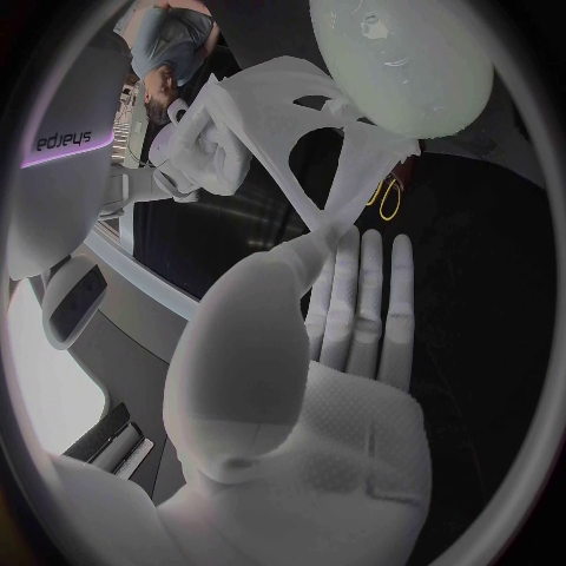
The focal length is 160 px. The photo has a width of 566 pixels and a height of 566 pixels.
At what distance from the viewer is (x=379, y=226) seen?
0.370m
